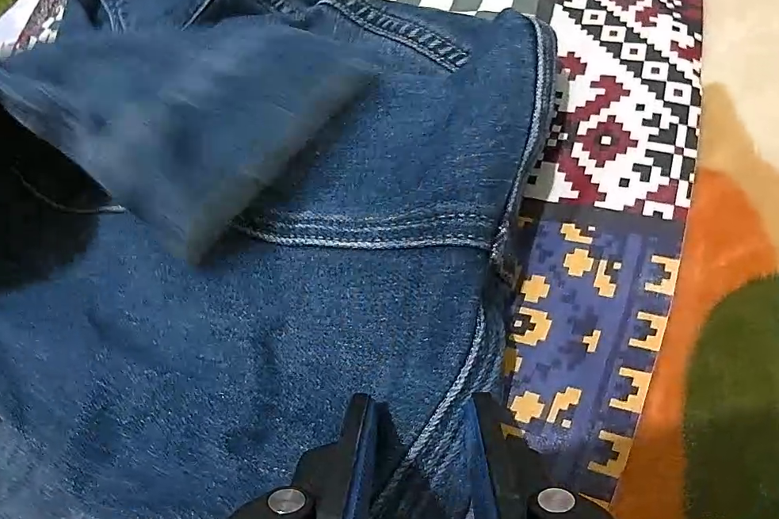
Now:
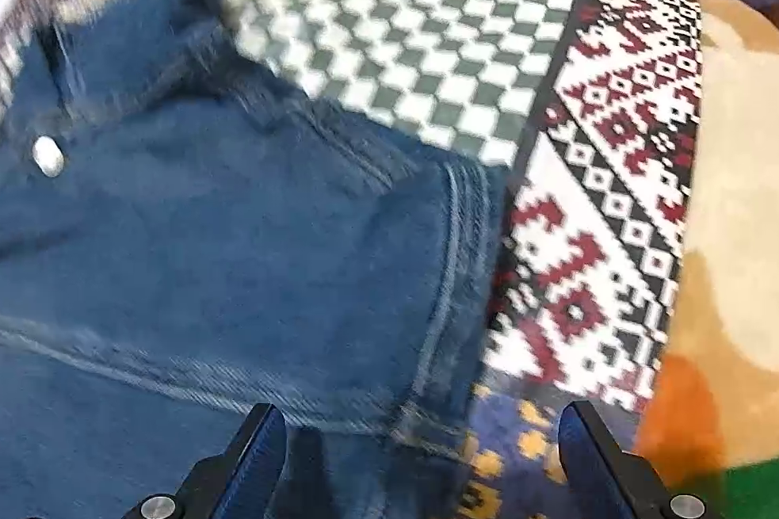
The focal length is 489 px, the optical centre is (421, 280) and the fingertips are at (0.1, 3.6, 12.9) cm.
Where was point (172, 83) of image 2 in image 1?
[213, 5]
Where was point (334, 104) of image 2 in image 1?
out of view
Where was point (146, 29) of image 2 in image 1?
out of view
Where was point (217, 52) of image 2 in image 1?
out of view
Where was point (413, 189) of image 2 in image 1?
[449, 51]
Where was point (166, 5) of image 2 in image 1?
out of view
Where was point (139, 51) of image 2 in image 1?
out of view
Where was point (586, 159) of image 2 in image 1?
[600, 20]
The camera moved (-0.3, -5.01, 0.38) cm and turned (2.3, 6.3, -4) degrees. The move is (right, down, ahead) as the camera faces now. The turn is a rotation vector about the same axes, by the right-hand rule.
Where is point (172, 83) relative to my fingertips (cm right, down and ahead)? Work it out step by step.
In image 1: (213, 5)
Lens distortion: too large to triangulate
Estimated depth ≈ 20.3 cm
Right of the camera ≈ -12.2 cm
Down from the camera ≈ -9.6 cm
From the fingertips = (right, down, depth) − fingertips = (-12.2, -9.6, 20.3) − (0.1, 3.6, 12.9) = (-12.3, -13.2, 7.4) cm
Between the fingers? no
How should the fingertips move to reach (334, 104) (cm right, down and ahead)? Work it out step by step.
In image 1: out of view, so can't triangulate
Estimated depth ≈ 19.7 cm
Right of the camera ≈ -3.7 cm
Down from the camera ≈ -7.5 cm
From the fingertips = (right, down, depth) − fingertips = (-3.7, -7.5, 19.7) − (0.1, 3.6, 12.9) = (-3.8, -11.1, 6.8) cm
Between the fingers? no
